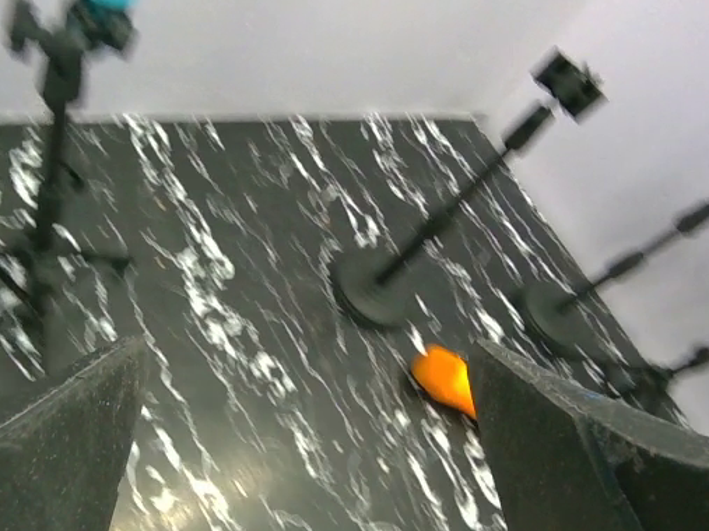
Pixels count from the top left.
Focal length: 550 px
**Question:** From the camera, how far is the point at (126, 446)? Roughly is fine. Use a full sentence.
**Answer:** The distance between the camera and the point at (126, 446) comes out to 13 cm.

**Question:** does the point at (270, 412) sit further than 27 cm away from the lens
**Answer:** yep

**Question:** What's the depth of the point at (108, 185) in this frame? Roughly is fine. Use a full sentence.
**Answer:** The distance from the camera to the point at (108, 185) is 54 cm.

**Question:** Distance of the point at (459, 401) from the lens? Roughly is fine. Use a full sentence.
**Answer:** Seen from the camera, the point at (459, 401) lies at a depth of 57 cm.

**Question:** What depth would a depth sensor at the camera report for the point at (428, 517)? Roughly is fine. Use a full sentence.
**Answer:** From the lens, the point at (428, 517) is about 51 cm away.

